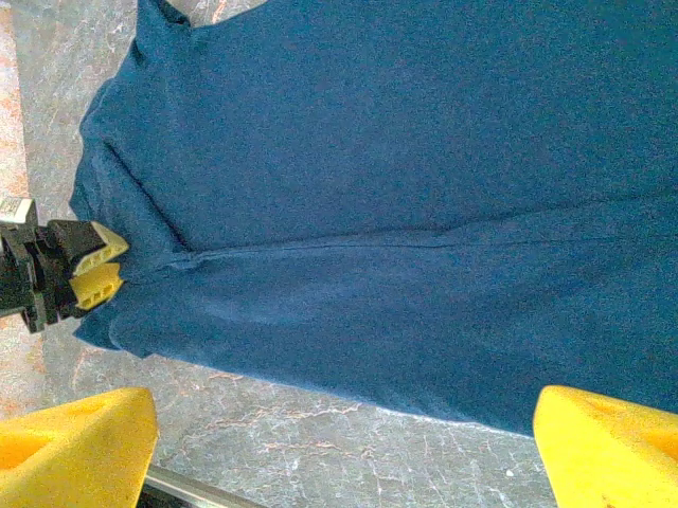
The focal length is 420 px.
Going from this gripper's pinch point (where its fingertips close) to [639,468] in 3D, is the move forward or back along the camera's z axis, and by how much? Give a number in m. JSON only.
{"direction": "back", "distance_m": 0.031}

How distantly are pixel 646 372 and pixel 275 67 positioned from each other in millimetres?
308

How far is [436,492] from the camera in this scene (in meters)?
0.263

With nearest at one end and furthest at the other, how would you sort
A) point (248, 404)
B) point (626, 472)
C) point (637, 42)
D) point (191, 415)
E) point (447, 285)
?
point (626, 472) → point (637, 42) → point (447, 285) → point (248, 404) → point (191, 415)

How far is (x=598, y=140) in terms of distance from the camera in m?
0.203

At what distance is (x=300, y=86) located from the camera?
30.8cm

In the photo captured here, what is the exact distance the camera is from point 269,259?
33.1cm

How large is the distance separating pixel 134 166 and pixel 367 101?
0.282 meters

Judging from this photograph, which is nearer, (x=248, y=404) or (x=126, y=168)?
(x=248, y=404)

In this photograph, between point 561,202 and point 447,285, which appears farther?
point 447,285

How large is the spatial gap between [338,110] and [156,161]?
0.222m

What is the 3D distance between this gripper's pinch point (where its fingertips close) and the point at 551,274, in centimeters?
16.5

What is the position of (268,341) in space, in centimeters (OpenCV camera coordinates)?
(-6.1, 7.4, 33.7)

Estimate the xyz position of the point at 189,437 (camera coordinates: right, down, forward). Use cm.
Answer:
(-15.5, 18.8, 41.2)

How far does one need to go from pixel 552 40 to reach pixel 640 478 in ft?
0.711

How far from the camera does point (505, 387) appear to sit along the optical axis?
0.758ft

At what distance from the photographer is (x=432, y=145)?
25.2 cm

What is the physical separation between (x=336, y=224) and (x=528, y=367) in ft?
0.495

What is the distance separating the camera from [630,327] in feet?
0.646

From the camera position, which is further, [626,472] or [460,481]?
[460,481]

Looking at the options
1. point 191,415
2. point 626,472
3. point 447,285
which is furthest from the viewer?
point 191,415

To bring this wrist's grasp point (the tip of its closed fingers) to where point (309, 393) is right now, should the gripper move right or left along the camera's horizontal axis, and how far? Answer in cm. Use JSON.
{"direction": "left", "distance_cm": 2.6}

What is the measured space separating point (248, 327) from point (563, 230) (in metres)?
0.249

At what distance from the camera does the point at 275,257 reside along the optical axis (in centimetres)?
32.7

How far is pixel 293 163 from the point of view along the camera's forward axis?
1.030 ft

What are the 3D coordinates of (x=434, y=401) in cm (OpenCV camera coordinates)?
(5.7, 9.4, 25.6)

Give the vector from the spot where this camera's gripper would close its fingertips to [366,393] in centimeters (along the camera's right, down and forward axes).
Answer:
(1.5, 6.4, 19.3)
